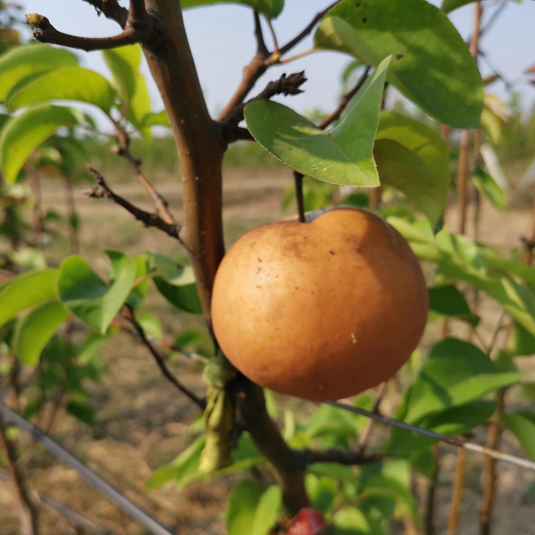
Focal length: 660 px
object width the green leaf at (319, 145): 1.8 in
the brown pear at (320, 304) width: 3.1 in
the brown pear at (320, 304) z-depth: 11.2 in
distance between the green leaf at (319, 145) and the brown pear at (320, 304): 2.8 in
